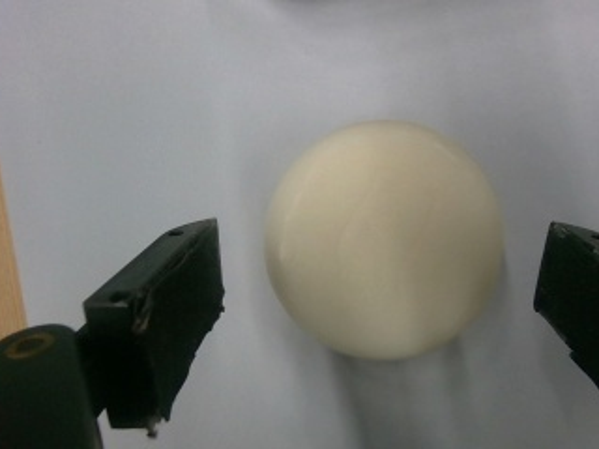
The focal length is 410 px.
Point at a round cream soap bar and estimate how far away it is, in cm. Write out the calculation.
Location: (384, 244)
Endpoints: (266, 240), (502, 240)
Size in pixels = 502 − 266 = 236 px
Physical size ≈ 6.3 cm
Depth = focal length × physical size / size in pixels = 410 × 6.3 / 236 = 10.9 cm
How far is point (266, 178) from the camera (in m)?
0.14
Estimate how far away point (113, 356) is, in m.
0.06
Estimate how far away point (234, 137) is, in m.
0.14
